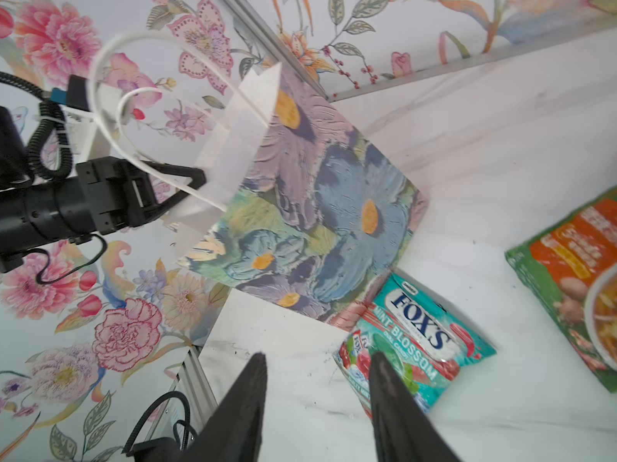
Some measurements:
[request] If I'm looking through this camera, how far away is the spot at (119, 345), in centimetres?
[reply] 60.5 centimetres
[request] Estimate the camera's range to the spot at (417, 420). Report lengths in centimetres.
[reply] 6.4 centimetres
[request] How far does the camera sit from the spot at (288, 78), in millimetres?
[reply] 208 millimetres
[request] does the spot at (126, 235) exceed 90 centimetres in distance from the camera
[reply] no
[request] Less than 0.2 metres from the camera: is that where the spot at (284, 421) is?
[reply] no
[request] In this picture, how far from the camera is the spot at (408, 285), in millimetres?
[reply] 334 millimetres
